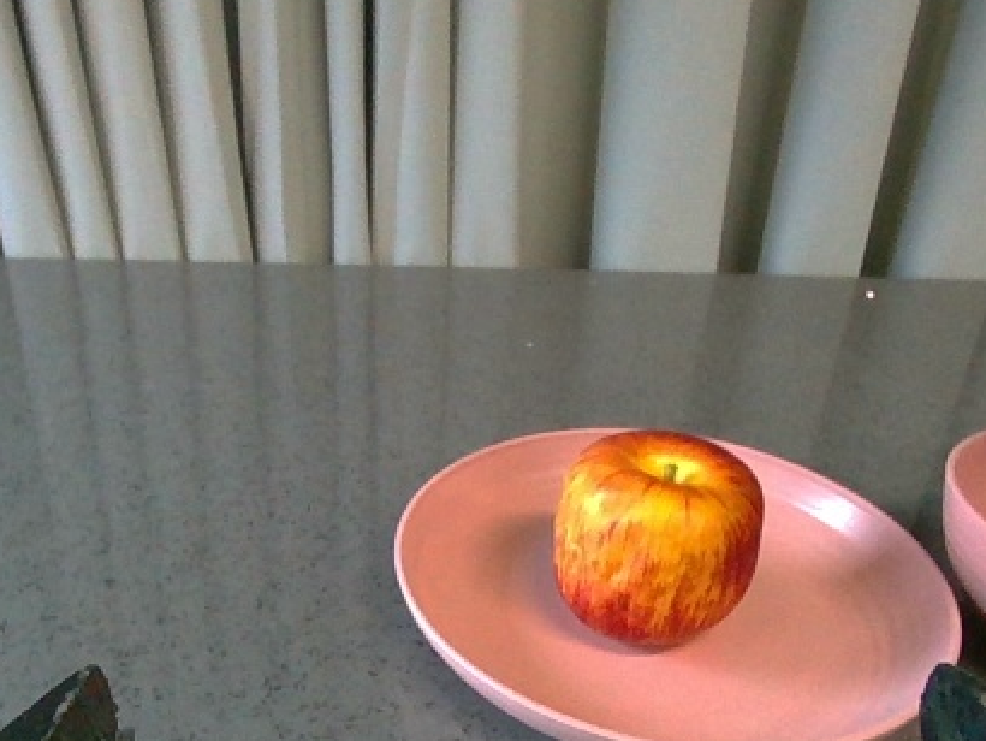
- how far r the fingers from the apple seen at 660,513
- Measured at the fingertips, my distance to the apple seen at 660,513 is 0.207 m.
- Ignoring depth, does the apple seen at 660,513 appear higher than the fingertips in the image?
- Yes.
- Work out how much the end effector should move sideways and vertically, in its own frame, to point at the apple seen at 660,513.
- To center the apple seen at 660,513 on the tool axis, the gripper moves 0.067 m to the right and 0.089 m down.
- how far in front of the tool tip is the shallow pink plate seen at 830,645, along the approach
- The forward offset of the shallow pink plate seen at 830,645 from the gripper's fingertips along the gripper's pointing direction is 0.183 m.
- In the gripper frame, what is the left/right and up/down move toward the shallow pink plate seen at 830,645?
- The sideways and vertical offset from the gripper's axis to the shallow pink plate seen at 830,645 is 0.137 m to the right and 0.149 m down.
